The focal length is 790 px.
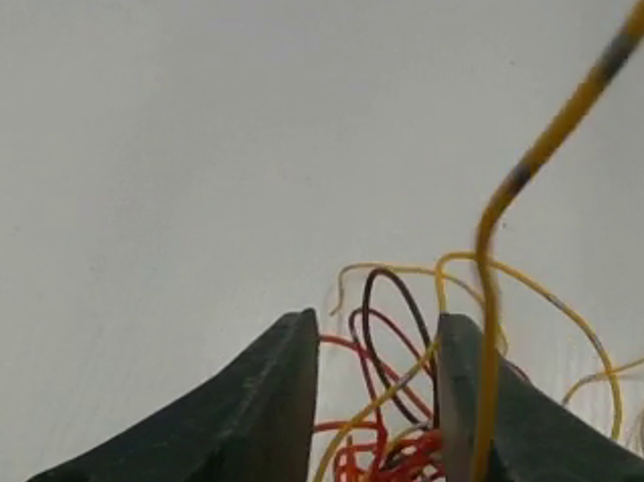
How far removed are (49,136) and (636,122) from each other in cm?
24.9

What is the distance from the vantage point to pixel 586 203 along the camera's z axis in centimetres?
31.7

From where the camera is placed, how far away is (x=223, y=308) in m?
0.286

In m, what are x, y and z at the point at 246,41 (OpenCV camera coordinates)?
(-0.033, -0.089, 0.358)

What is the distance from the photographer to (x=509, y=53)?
36.3cm

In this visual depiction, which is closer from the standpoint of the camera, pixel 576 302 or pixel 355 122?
pixel 576 302

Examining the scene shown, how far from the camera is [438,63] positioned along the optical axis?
35.6cm

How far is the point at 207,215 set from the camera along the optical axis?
1.007 feet

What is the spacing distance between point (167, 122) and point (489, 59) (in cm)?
14.7

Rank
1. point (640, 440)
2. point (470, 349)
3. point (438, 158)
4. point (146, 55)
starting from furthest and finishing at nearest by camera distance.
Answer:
point (146, 55) > point (438, 158) > point (640, 440) > point (470, 349)

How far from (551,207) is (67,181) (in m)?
0.190

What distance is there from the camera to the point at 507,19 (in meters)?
0.375

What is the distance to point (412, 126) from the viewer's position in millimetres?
336

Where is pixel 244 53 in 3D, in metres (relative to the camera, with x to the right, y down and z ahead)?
(-0.034, -0.082, 0.354)

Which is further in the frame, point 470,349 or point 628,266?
point 628,266

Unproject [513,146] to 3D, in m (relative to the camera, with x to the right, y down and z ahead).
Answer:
(0.082, -0.040, 0.332)

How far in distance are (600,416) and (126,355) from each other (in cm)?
16.4

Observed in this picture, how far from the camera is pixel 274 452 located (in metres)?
0.099

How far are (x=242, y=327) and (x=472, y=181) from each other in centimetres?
11.1

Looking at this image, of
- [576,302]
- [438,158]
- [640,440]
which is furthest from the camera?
[438,158]

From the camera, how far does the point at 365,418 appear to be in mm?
263

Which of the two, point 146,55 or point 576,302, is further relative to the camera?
point 146,55
